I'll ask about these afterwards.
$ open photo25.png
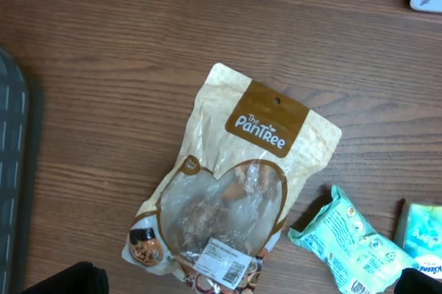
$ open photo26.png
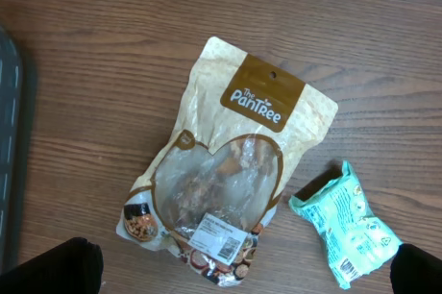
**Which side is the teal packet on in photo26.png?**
right

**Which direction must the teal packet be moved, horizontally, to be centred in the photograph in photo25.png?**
left

